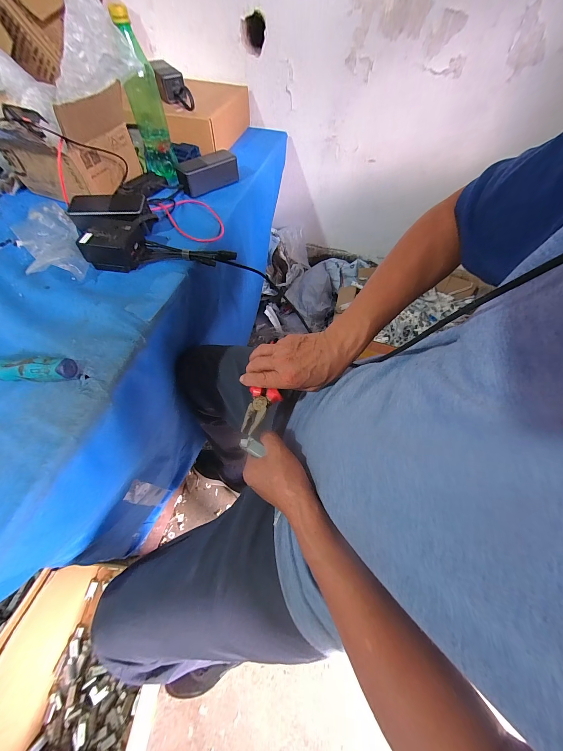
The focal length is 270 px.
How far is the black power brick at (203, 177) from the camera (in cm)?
59.6
